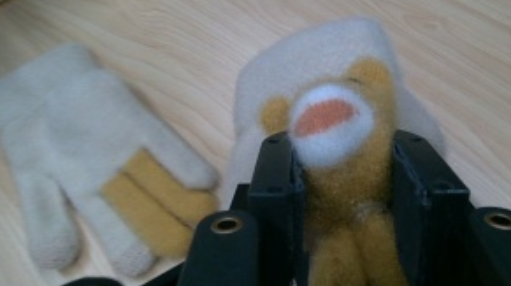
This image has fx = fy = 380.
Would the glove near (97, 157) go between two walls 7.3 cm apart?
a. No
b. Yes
a
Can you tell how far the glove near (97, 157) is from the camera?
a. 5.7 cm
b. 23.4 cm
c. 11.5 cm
b
